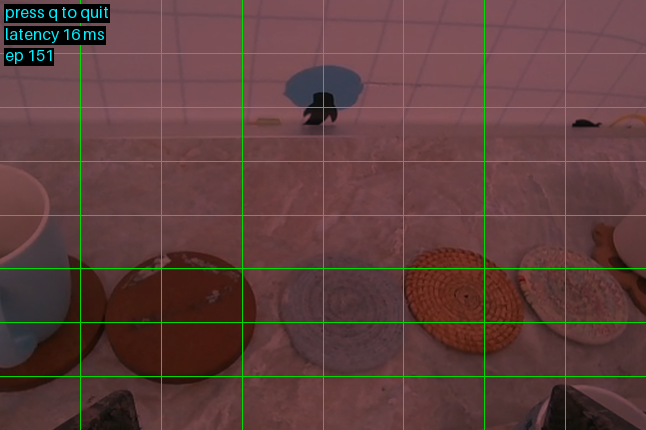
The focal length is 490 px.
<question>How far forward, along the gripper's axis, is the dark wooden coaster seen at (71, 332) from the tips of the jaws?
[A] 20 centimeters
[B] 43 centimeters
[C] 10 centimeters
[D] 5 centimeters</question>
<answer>[A] 20 centimeters</answer>
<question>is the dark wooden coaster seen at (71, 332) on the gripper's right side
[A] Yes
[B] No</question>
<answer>[B] No</answer>
